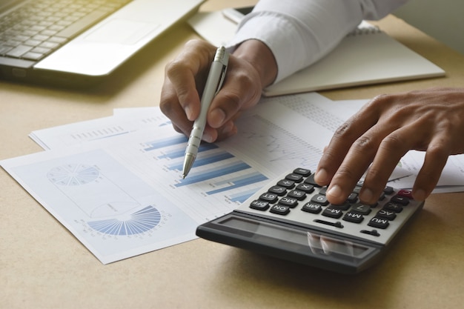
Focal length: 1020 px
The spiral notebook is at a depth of 111.1 centimetres.
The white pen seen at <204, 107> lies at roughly 92.9 centimetres from the camera.
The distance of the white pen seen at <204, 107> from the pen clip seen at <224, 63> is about 6.3 centimetres.
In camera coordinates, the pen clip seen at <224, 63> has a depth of 97.1 centimetres.
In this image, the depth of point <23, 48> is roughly 107.1 centimetres.
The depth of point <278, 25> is 110.7 centimetres.
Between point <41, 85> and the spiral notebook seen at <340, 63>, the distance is 32.1 centimetres.
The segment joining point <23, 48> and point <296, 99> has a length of 29.2 centimetres.
